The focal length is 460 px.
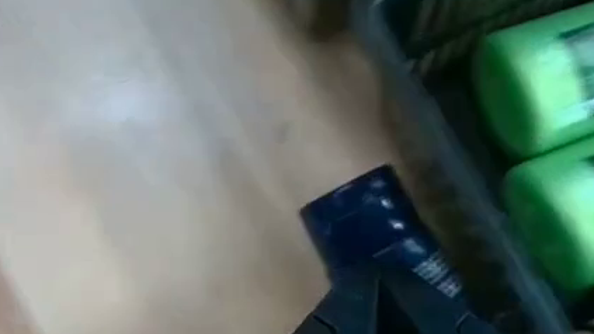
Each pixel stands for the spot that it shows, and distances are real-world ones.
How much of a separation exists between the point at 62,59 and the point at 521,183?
0.417 ft

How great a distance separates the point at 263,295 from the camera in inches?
4.75

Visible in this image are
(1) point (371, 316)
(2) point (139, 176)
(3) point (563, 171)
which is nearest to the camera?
(1) point (371, 316)

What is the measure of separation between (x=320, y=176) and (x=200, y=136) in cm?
3.5

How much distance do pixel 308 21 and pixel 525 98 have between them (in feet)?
0.214

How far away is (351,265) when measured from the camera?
101 millimetres

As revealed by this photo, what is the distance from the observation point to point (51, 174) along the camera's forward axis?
0.413 ft

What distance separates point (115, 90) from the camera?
13.2 cm

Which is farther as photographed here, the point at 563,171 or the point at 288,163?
the point at 288,163

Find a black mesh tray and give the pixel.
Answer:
(469, 246)

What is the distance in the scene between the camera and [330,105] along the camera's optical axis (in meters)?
0.133

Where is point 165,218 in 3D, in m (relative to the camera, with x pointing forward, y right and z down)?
(0.124, -0.035, 0.014)

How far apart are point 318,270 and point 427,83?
6.3cm

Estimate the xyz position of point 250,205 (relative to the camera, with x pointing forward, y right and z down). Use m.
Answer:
(0.126, -0.012, 0.011)

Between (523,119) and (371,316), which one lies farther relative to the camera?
(523,119)

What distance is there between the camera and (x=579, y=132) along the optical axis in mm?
110

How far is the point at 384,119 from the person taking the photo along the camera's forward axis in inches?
5.22

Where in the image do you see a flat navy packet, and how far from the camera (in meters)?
[370,229], 0.102 meters

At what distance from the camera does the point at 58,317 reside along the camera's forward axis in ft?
0.387
